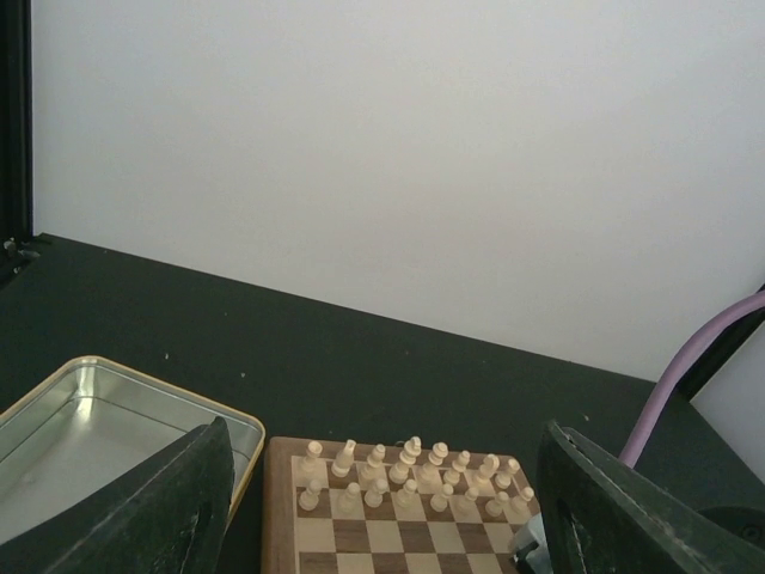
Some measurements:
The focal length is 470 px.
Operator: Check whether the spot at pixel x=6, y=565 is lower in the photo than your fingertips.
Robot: Yes.
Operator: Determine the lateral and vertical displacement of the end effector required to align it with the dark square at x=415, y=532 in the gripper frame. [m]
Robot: Go 0.024 meters right and 0.304 meters down.
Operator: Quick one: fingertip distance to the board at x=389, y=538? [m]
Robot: Roughly 0.357 meters.
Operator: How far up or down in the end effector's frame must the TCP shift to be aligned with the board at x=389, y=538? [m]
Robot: It's 0.297 meters down.
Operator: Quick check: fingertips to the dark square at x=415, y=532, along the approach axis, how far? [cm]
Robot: Around 21.1 centimeters to go.
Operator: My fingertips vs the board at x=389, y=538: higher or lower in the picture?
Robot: In the picture, the fingertips appear higher than the board at x=389, y=538.
